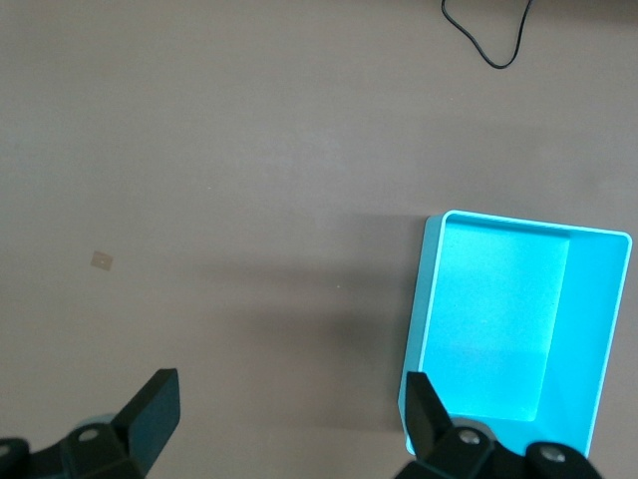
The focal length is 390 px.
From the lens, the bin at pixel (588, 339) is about 523 millimeters away.
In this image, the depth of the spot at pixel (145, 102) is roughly 549 millimeters.
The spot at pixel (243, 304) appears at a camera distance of 576 millimeters.
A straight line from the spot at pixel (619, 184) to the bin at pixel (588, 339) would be 239 millimeters long.
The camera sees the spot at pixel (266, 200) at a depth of 564 millimeters.
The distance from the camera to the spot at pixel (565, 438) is 542 millimeters.
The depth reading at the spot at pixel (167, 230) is 565 millimeters.
